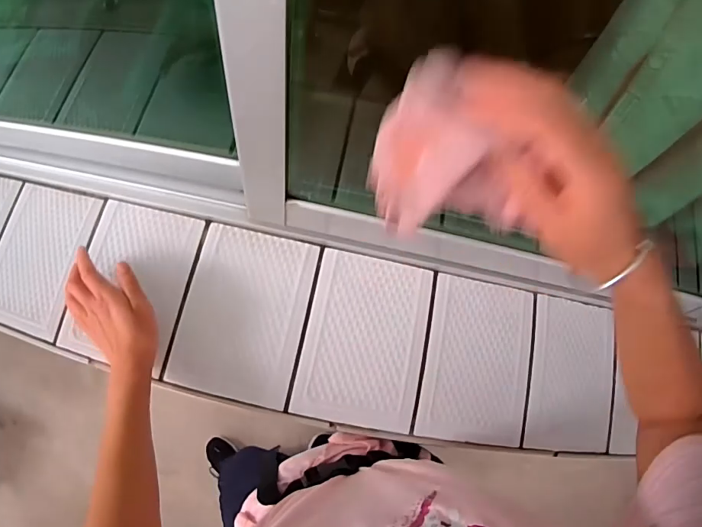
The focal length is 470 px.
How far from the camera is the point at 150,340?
42.8cm

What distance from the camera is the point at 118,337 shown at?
0.42 meters

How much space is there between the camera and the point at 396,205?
0.26 metres

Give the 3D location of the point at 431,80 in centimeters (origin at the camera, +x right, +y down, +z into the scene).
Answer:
(4.3, -9.1, 22.3)

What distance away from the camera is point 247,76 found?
0.30m

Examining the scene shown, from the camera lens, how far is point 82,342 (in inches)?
18.94

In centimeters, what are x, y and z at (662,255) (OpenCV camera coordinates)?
(49.9, -0.5, 62.8)

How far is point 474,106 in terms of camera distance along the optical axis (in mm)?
216

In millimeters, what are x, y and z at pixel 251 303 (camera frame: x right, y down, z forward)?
(-113, 46, 528)

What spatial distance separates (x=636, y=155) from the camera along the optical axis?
0.50 metres

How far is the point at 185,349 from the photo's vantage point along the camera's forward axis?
503mm

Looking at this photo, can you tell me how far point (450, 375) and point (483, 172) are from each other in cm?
33.9

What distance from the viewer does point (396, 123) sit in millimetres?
237
